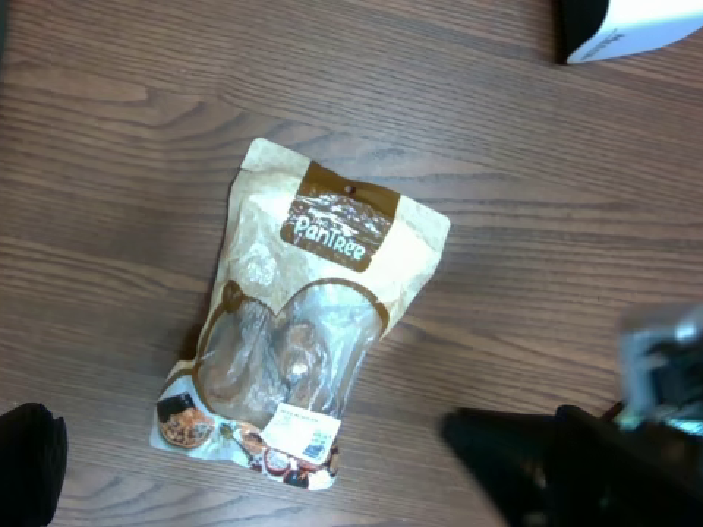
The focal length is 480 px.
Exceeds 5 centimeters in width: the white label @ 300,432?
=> no
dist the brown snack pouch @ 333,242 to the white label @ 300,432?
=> approximately 13.4 centimeters
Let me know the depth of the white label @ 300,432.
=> approximately 32.6 centimeters
